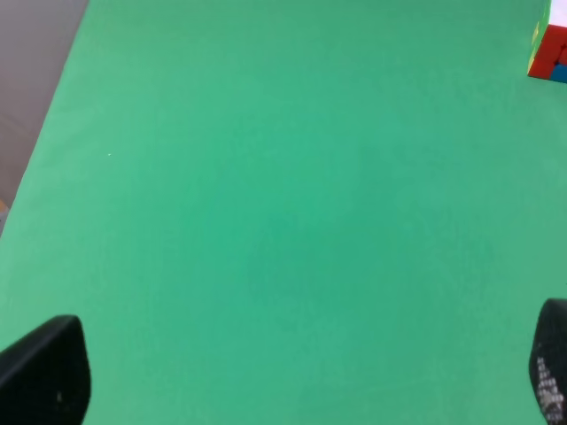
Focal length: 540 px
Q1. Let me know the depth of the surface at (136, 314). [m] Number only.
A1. 0.370

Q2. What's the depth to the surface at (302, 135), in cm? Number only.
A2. 45.1

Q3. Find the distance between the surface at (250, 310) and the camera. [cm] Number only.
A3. 36.8

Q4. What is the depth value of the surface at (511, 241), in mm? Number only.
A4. 386

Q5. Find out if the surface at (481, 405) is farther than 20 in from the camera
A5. no

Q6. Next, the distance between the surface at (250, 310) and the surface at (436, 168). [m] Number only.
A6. 0.184

